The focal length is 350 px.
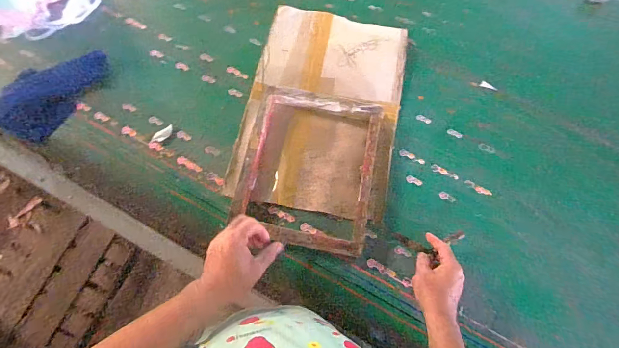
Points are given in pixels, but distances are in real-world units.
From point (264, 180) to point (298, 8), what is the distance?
509 millimetres

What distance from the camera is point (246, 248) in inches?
21.56

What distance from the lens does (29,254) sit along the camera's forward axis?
1621mm

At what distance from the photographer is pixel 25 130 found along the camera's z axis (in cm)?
78.4

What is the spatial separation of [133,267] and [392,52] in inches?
57.72

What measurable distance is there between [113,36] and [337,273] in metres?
0.806

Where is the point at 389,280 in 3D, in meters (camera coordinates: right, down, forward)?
(0.159, 0.211, 0.692)

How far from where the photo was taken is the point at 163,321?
1.600 ft

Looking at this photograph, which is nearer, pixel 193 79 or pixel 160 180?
pixel 160 180

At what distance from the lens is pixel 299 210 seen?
0.727 metres

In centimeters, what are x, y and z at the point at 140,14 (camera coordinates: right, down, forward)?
(-44.6, -41.9, 91.8)

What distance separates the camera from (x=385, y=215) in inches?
28.96

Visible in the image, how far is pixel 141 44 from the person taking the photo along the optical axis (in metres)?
0.879

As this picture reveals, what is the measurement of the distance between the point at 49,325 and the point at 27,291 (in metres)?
0.187

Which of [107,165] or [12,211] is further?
[12,211]

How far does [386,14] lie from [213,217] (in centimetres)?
69.3

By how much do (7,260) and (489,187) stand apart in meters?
2.045

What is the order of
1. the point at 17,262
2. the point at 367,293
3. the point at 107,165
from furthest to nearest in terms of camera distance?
the point at 17,262 → the point at 107,165 → the point at 367,293

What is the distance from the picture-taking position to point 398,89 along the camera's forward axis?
821 millimetres

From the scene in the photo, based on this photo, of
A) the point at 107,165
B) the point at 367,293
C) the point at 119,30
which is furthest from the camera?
the point at 119,30

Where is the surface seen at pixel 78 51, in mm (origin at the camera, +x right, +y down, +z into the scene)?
(-574, -305, 867)

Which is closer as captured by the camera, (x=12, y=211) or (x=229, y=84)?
(x=229, y=84)

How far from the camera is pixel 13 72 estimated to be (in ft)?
2.784
